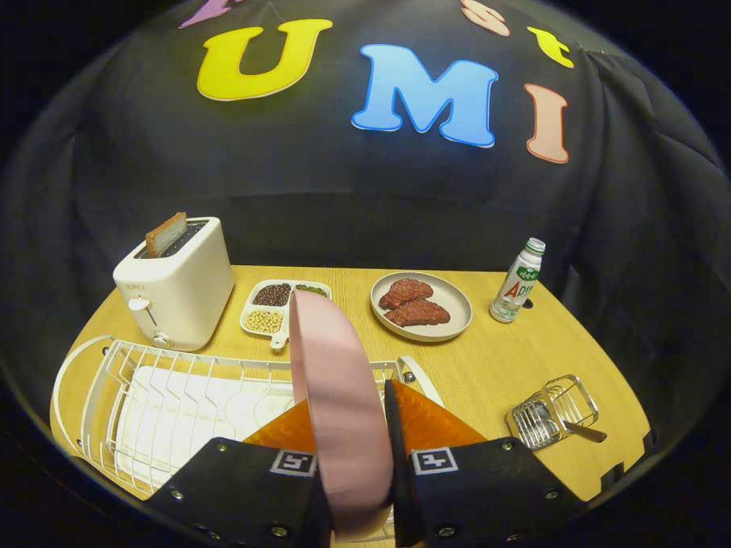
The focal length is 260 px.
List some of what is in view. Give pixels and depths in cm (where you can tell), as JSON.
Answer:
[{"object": "spoon", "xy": [582, 430]}, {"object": "dish rack", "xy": [169, 399], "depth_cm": 24.8}, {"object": "pink plate", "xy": [338, 399]}]

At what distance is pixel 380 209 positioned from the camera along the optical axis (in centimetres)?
63.5

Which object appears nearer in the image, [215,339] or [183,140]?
[215,339]

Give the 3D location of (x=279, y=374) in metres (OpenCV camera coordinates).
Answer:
(-0.125, 0.165, 0.339)

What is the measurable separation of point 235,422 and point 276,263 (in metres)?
0.50

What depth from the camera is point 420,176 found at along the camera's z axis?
59.8 centimetres

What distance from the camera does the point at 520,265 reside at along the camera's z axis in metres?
0.44

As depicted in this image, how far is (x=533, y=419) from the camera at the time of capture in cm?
24.3

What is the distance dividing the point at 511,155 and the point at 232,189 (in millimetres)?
737

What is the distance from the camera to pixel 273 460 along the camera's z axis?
0.06 meters

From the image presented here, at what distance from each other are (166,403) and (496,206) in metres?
0.88

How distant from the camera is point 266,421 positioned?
260mm

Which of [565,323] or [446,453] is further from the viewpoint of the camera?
[565,323]

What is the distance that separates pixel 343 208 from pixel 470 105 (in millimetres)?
463

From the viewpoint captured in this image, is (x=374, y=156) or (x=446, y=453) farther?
(x=374, y=156)

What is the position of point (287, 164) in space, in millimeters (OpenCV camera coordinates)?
(-183, -296, 544)

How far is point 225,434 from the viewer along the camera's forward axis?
22.5 centimetres

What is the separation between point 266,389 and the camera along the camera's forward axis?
1.014ft
